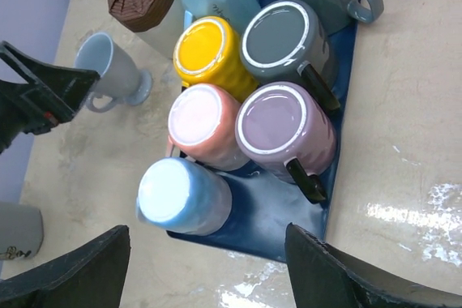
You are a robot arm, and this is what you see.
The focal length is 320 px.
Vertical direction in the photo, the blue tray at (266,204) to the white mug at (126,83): up.
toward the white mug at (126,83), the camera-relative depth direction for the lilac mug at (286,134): farther
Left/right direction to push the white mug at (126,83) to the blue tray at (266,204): right.
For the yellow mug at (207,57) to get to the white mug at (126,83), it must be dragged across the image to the left.
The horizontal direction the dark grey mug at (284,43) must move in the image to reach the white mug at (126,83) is left.
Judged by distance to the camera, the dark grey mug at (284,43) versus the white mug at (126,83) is closer.
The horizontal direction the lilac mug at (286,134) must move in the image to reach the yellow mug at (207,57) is left.
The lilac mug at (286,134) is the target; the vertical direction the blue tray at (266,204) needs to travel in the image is up.
